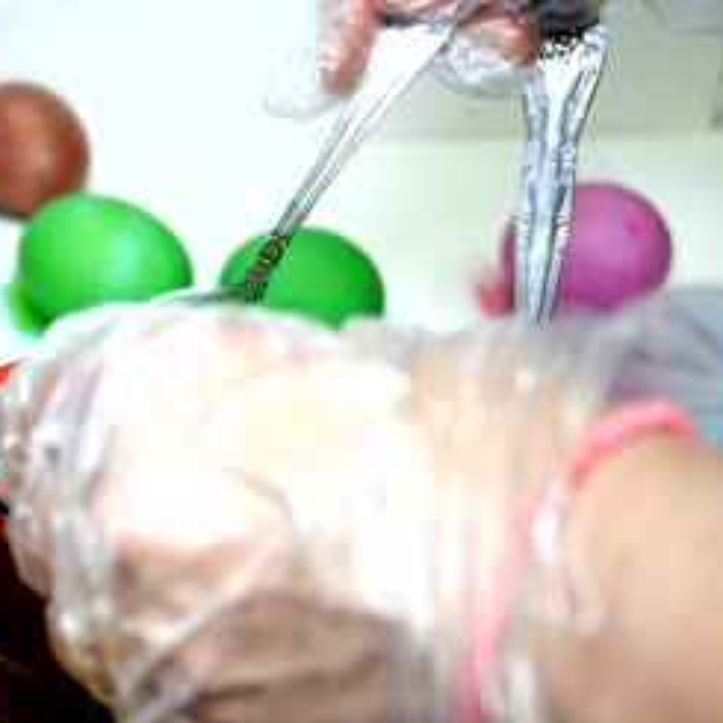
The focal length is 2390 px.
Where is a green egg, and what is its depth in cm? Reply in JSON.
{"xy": [95, 255], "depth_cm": 74.0}
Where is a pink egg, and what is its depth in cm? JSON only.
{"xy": [606, 249], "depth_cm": 75.8}
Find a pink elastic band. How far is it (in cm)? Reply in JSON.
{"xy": [547, 503], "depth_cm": 46.3}
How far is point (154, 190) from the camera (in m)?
0.848
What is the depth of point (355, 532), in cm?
47.2
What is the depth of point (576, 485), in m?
0.464
